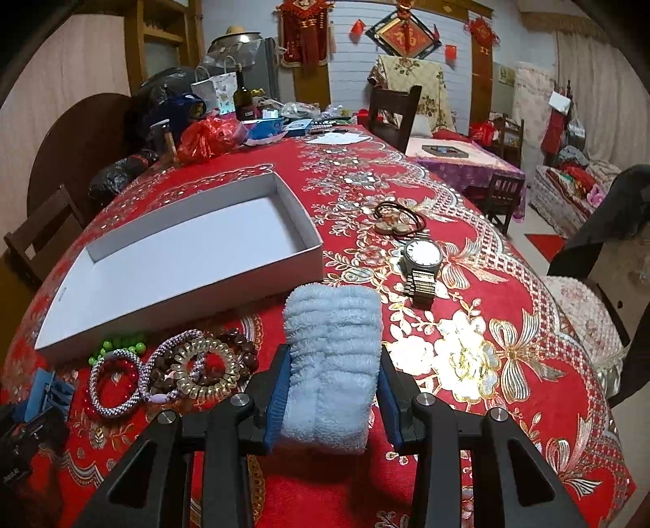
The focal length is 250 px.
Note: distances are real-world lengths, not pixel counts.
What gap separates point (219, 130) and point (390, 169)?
0.55 m

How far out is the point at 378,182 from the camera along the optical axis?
353mm

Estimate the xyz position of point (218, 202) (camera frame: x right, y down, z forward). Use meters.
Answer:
(-0.155, -0.123, 0.319)

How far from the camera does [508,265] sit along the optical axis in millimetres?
204

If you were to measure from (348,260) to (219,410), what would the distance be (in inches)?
6.85

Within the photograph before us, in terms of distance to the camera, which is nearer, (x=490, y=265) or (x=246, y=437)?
(x=246, y=437)

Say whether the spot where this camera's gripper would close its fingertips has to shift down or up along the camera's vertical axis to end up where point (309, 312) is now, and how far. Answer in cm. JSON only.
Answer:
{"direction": "up", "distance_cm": 2.5}

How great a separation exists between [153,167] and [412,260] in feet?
3.24

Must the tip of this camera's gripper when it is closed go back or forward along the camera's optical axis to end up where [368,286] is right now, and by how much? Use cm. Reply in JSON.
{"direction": "forward", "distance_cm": 6.9}

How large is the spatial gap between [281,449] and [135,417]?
11.2cm

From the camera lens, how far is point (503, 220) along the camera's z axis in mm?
1533

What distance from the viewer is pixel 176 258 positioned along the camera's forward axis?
0.25m

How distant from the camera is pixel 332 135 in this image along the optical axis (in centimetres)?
65.4

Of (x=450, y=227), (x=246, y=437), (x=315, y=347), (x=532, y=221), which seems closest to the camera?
(x=246, y=437)

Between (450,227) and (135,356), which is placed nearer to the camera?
(135,356)

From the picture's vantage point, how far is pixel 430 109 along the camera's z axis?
2.15 m

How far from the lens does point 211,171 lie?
0.51m

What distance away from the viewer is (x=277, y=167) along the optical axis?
17.61 inches

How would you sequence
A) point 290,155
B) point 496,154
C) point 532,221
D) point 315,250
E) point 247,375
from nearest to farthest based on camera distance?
point 247,375
point 315,250
point 290,155
point 532,221
point 496,154

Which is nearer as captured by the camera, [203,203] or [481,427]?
[481,427]

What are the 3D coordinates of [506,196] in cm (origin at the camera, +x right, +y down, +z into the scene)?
(121.6, -62.8, 129.4)

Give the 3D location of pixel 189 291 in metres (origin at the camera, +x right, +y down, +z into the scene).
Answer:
(-0.098, 0.002, 0.159)

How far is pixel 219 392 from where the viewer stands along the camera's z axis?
0.12 metres

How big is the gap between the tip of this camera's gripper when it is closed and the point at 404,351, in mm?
56

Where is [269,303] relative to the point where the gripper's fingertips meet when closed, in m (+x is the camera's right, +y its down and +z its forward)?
(-0.046, -0.025, 0.063)

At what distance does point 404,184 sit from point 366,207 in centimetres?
10.8

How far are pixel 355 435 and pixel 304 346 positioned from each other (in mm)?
46
